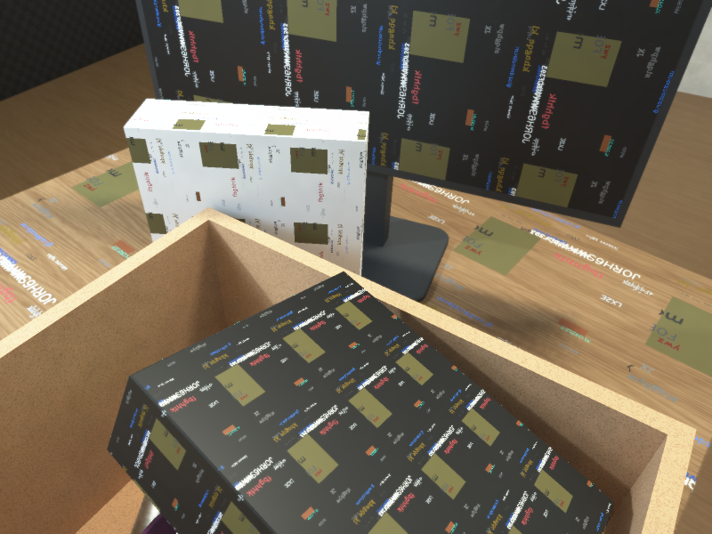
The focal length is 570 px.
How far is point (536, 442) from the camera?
341 mm

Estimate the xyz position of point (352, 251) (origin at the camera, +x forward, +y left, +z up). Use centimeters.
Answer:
(52.5, 0.3, 1.4)

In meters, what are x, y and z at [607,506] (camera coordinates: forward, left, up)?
(0.325, -0.144, -0.137)

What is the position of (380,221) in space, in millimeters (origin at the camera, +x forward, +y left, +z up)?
(775, -33, 63)

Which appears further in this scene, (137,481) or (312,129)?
(312,129)

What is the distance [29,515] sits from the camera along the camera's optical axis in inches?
17.34

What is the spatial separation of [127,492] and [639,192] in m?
2.42

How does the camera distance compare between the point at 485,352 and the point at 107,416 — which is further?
the point at 107,416

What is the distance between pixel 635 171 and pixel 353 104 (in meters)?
0.32

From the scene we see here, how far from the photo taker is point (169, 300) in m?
0.48

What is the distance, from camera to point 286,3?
62.6cm

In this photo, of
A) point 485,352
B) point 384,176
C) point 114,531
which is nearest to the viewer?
point 485,352

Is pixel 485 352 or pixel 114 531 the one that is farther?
pixel 114 531

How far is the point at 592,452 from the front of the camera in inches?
14.96

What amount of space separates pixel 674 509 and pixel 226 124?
40.4 cm

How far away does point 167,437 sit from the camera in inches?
10.06

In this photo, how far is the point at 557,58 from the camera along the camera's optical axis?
0.56 metres

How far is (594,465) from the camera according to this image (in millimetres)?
385

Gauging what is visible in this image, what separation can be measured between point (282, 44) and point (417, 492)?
1.780 ft

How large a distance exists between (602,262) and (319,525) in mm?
684

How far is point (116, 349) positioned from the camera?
1.480ft

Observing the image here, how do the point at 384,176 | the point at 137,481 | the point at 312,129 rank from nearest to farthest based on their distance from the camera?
the point at 137,481 → the point at 312,129 → the point at 384,176

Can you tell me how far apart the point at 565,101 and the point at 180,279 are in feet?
1.37
